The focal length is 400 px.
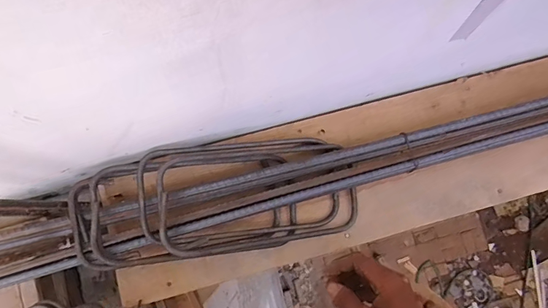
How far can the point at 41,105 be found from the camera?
29.5 centimetres

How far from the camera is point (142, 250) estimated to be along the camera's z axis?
1.653ft

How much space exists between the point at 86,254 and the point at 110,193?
0.085 m

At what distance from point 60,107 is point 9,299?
36.7cm

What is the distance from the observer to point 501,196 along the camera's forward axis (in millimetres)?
526

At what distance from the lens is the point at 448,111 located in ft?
1.782

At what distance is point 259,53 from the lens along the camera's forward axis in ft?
1.000

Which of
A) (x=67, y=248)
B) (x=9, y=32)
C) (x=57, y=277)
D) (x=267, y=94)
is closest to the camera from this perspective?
(x=9, y=32)

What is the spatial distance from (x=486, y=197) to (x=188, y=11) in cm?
46.8

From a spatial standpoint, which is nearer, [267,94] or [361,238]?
[267,94]

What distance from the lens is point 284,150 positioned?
0.511 meters

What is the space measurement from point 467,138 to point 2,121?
1.578 ft

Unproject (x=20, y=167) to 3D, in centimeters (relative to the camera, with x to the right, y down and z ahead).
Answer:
(-27.4, 1.4, 44.3)

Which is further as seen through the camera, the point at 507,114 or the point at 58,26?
the point at 507,114

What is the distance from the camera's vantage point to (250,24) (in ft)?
0.829

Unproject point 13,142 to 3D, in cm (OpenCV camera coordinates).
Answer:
(-22.7, -1.1, 35.6)

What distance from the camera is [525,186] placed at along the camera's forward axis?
52.4 centimetres

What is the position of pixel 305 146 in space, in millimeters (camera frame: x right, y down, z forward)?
(40, -9, 508)

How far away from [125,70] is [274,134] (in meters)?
0.283

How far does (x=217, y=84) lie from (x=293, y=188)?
19.9cm

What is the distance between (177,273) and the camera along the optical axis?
529mm

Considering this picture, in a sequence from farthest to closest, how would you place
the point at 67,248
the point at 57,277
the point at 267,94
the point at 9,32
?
the point at 57,277 → the point at 67,248 → the point at 267,94 → the point at 9,32

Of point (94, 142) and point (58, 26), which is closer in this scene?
point (58, 26)
